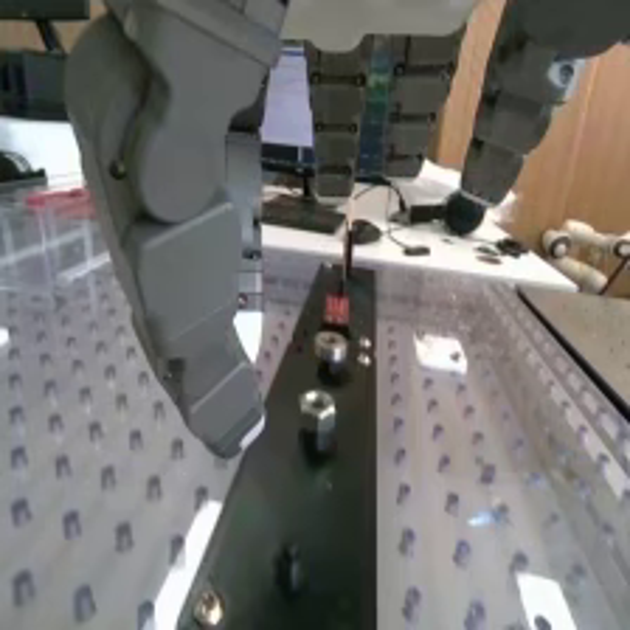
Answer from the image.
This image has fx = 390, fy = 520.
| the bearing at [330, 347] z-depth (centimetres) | 26.7 |
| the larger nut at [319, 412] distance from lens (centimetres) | 20.3 |
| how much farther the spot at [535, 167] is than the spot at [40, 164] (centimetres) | 136.8 |
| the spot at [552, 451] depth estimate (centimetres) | 23.6 |
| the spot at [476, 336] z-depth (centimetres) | 36.6 |
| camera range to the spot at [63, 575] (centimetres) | 15.0 |
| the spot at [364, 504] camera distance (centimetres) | 18.1 |
